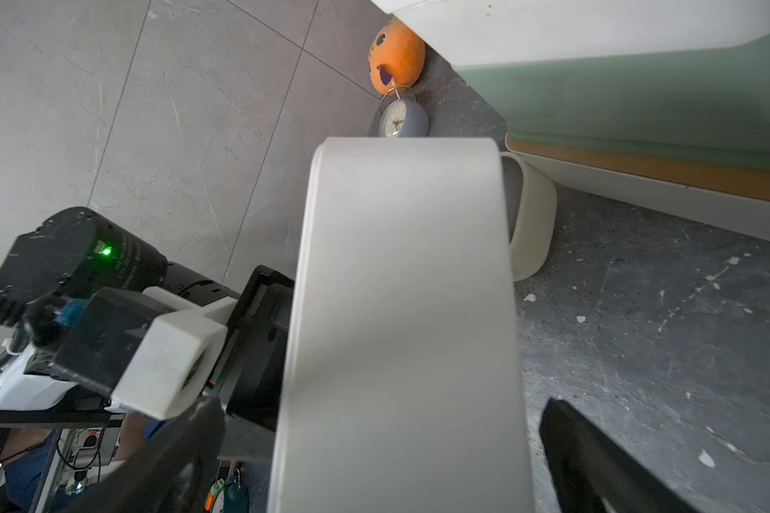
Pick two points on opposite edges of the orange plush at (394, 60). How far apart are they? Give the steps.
Actual span: about 9.8 cm
Edge pixels: (372, 42), (417, 79)
Span in the image = sqrt((417 - 372)^2 + (79 - 42)^2) = 58 px
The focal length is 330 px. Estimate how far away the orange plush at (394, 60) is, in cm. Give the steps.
Distance = focal length * actual span / span in the image = 330 * 9.8 / 58 = 55.8 cm
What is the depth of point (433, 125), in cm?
55.3
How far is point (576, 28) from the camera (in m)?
0.14
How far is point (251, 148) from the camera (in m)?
0.69
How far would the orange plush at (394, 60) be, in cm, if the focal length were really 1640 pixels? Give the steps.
Distance = focal length * actual span / span in the image = 1640 * 9.8 / 58 = 277.1 cm
